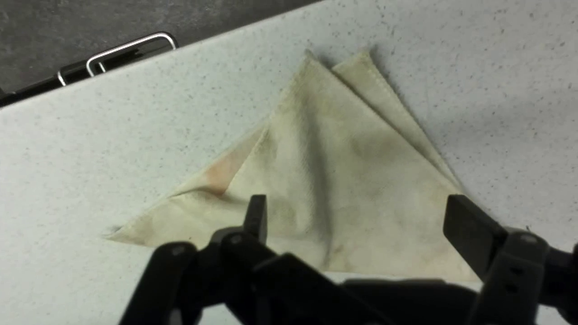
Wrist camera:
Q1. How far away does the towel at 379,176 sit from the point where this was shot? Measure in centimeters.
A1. About 26.9 cm.

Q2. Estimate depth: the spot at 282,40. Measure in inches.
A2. About 9.0 in.

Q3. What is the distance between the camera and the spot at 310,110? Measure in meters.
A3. About 0.247 m.

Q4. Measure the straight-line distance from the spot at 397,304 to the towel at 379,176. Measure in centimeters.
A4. About 18.8 cm.

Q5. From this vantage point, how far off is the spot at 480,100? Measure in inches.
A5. About 9.3 in.

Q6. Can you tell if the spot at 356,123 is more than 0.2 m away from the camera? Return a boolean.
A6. True

